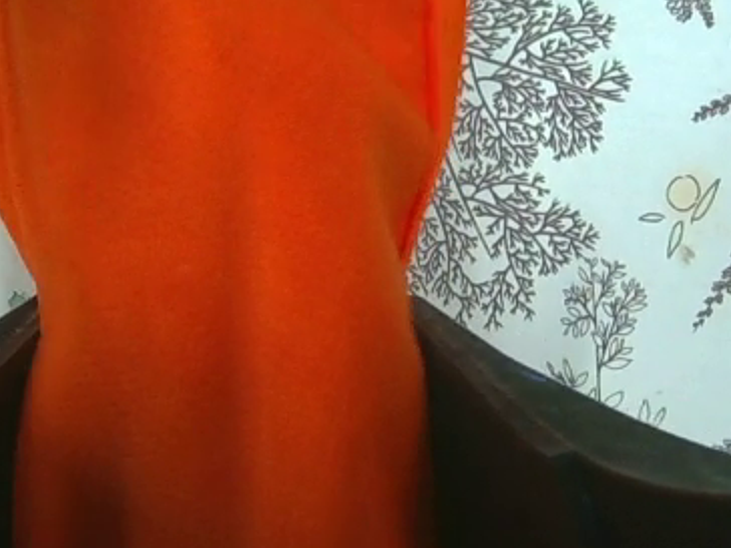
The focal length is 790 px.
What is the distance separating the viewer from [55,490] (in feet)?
0.33

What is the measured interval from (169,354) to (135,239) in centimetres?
1.6

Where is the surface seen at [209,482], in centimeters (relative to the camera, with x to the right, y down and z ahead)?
(-2.0, 2.6, 10.0)

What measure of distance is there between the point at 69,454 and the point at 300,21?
0.07m

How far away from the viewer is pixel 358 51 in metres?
0.12

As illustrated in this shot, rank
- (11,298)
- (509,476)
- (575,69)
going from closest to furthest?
(509,476), (11,298), (575,69)

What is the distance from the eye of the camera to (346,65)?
0.11 m

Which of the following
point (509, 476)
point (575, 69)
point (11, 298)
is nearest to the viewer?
point (509, 476)

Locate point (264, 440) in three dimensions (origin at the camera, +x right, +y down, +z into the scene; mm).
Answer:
(-13, 21, 101)

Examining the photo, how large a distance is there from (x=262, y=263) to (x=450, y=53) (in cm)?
6.5

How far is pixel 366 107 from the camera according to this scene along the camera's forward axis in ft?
0.37

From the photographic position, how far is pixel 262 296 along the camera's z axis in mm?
102

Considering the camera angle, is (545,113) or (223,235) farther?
(545,113)

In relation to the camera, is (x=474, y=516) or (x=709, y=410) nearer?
(x=474, y=516)

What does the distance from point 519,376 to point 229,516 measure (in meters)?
0.04

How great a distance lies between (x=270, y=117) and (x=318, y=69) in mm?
11

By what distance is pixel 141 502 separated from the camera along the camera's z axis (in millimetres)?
99

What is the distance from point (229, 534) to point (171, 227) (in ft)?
0.13

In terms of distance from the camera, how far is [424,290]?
0.16 meters

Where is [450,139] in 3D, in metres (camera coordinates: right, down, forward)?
(0.017, -0.027, 0.162)

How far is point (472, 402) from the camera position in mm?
106

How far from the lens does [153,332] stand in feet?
0.33

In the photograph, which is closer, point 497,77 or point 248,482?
point 248,482
